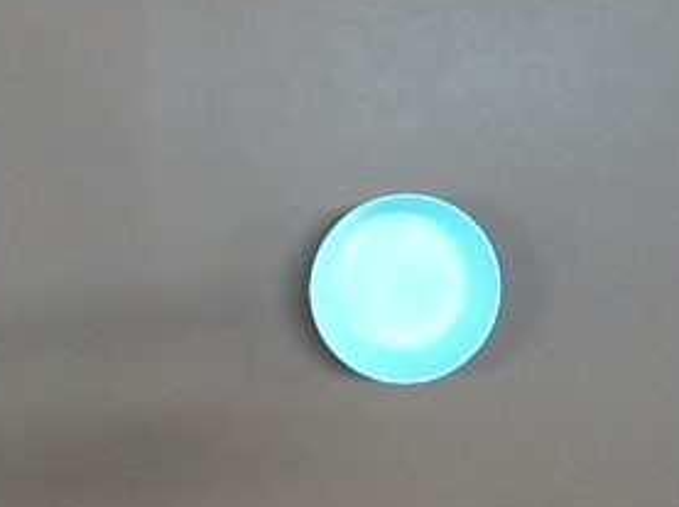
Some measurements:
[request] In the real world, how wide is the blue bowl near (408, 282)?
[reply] 122 millimeters
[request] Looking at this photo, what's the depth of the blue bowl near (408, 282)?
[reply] 636 millimeters
